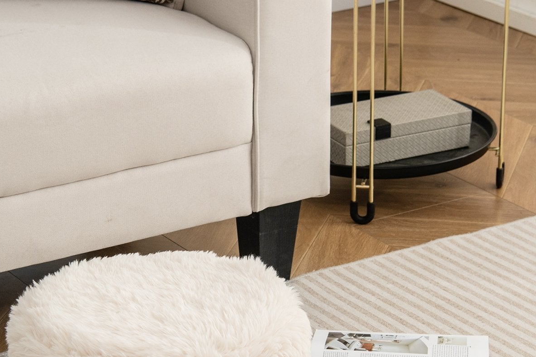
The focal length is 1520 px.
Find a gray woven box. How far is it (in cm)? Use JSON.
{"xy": [406, 128], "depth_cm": 231.3}
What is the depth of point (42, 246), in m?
1.919
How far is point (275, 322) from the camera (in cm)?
149.0
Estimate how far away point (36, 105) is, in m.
1.824
